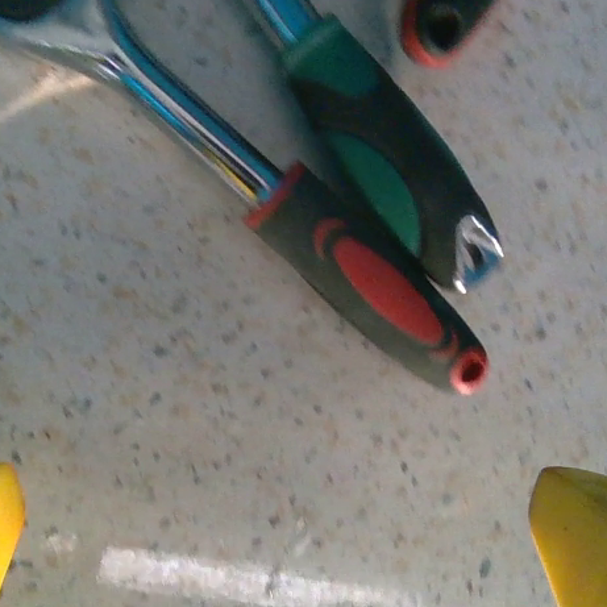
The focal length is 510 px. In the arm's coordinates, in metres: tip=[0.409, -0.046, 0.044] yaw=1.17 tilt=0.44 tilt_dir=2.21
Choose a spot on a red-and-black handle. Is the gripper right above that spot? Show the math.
Red-and-black handle: pixel (356, 266)
Where the gripper would land: (244, 434)
Offset right in the image ≈ 0.021 m
Offset up in the image ≈ 0.040 m
Image right, in the arm's axes = (cos(yaw), sin(yaw)) = (cos(1.17), sin(1.17)) = (0.390, 0.921)
Image up, in the arm's axes = (-sin(yaw), cos(yaw)) = (-0.921, 0.390)
Move = offset right × image right + offset up × image up = 0.021 × (0.390, 0.921) + 0.040 × (-0.921, 0.390) = (-0.029, 0.035) m
New position = tip + move = (0.409, -0.046) + (-0.029, 0.035) = (0.380, -0.011) m
Distance to move = √((-0.029)² + 0.035²) = 0.045 m
Lined up (within 0.02 m)? 0.045 ≥ 0.02, so no
